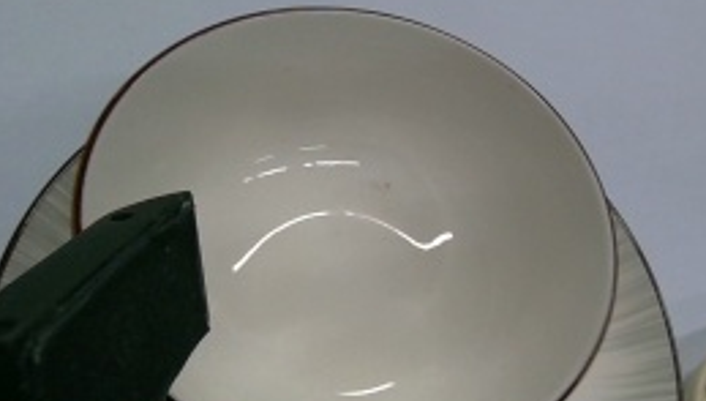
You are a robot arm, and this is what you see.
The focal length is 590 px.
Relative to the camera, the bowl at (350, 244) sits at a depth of 0.195 metres.
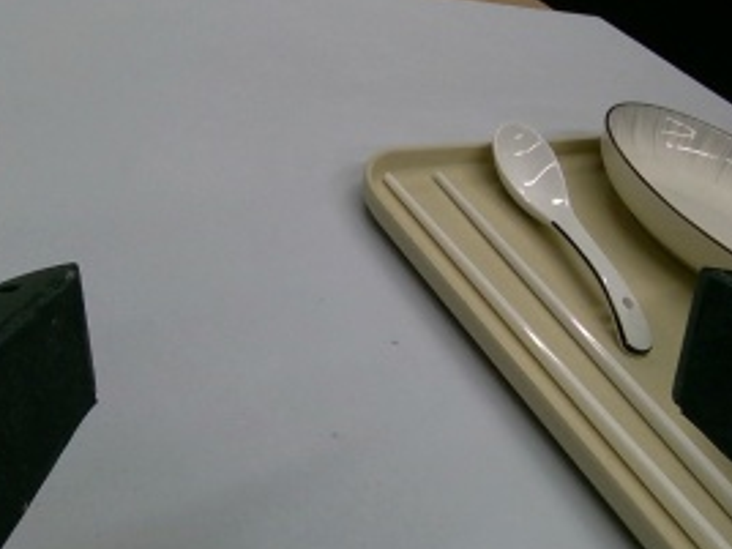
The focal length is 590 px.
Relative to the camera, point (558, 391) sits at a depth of 0.215 metres.
